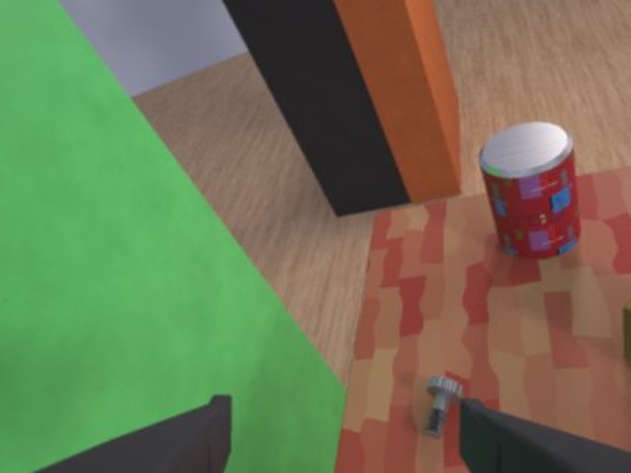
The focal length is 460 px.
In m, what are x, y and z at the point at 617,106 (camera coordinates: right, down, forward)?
(1.244, -0.538, 1.915)

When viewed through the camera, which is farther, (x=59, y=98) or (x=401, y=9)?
(x=401, y=9)

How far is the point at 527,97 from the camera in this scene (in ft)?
7.276

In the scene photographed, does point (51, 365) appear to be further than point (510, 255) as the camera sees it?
No

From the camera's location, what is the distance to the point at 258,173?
9.240ft

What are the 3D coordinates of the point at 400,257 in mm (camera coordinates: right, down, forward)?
(95, 23, 519)

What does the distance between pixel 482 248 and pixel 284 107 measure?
144.9 cm

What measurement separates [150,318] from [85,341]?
0.086m

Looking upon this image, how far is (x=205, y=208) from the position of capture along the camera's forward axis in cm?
65.0

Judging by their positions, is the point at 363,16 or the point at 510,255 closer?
the point at 510,255

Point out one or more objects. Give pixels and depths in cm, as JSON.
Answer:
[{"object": "bolt", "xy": [444, 399], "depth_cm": 36.3}, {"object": "can", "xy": [532, 189], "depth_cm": 38.1}]

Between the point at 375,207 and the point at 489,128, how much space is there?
671 millimetres

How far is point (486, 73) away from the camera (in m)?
2.528

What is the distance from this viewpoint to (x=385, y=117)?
1.739m

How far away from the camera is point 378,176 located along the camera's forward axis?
1949 mm

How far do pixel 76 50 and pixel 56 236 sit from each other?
0.208 meters

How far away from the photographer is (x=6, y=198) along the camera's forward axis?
0.403 m

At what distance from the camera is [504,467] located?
0.097 metres
